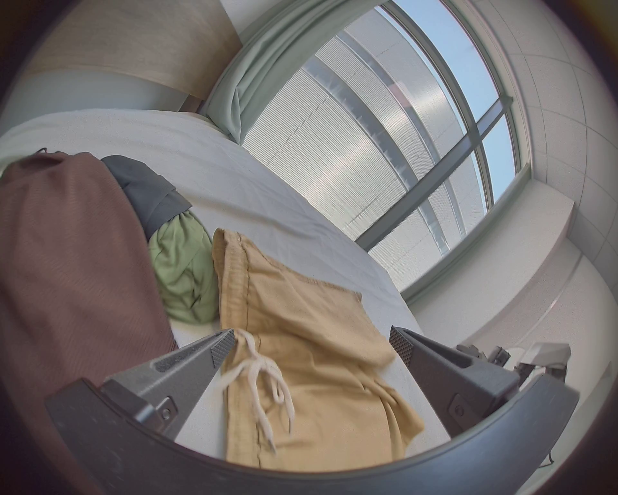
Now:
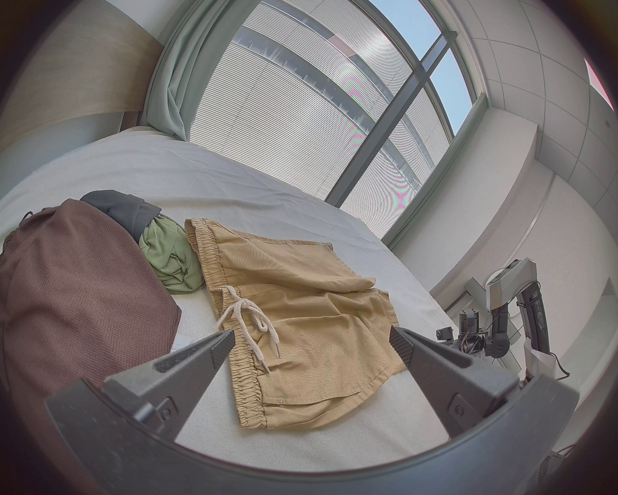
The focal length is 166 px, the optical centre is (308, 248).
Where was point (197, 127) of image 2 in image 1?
[250, 137]
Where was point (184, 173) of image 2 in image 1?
[227, 176]
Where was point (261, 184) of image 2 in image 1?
[299, 211]
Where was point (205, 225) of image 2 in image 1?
[239, 243]
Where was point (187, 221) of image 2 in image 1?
[219, 232]
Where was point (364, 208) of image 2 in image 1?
[388, 262]
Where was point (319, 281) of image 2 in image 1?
[350, 345]
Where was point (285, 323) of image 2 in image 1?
[304, 392]
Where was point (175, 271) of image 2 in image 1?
[185, 292]
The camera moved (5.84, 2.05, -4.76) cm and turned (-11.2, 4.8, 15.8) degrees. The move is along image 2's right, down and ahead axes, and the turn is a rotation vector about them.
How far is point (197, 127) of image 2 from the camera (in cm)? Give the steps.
In image 1: (250, 137)
Lens distortion: too large to triangulate
Estimated depth: about 75.8 cm
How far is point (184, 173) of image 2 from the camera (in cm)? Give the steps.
In image 1: (227, 176)
Lens distortion: too large to triangulate
Estimated depth: about 43.7 cm
